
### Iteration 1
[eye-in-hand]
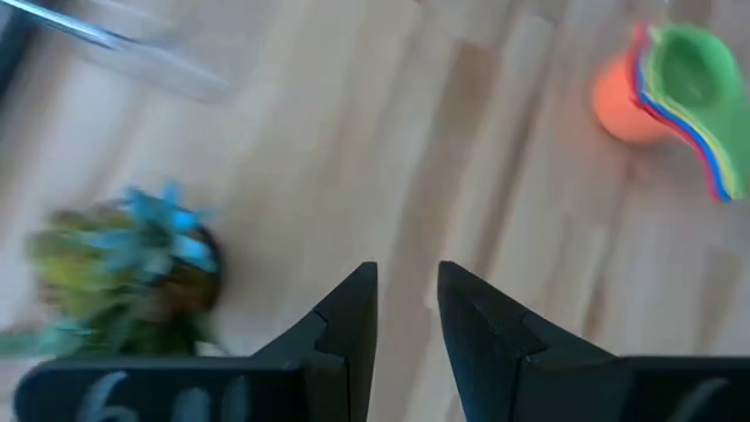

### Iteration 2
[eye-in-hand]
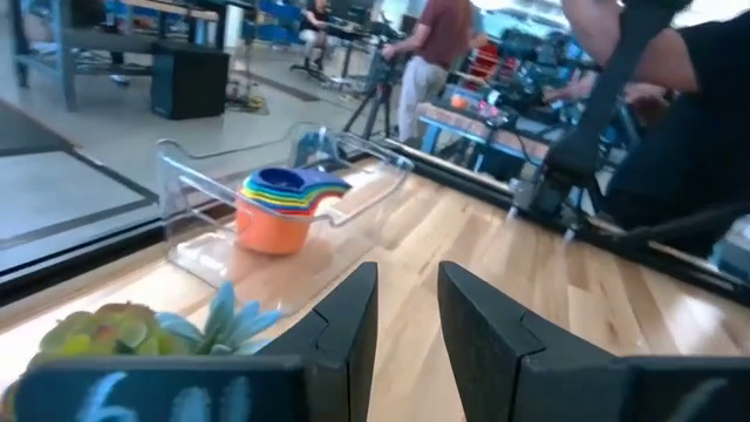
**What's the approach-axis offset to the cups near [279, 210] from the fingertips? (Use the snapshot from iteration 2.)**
Close to 252 millimeters.

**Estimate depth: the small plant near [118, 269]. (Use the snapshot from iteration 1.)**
It's about 193 millimeters away.

